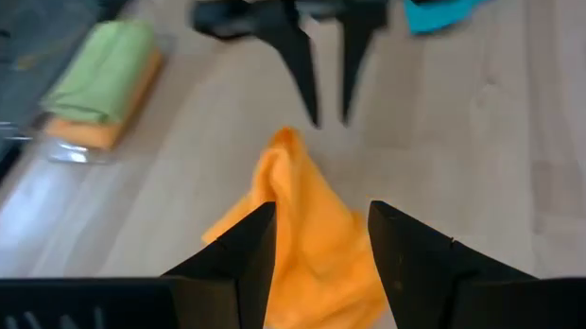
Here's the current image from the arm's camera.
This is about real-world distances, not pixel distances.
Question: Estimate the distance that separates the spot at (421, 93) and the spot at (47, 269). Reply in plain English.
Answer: 44.7 cm

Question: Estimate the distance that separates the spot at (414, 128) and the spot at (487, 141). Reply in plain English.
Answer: 6.3 cm

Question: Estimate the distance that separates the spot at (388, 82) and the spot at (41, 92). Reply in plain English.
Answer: 53.6 cm

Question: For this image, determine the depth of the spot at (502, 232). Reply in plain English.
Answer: Somewhere near 23.6 cm.

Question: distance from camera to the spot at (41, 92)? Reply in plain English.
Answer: Approximately 48.9 cm.

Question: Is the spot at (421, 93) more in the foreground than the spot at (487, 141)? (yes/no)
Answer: No.

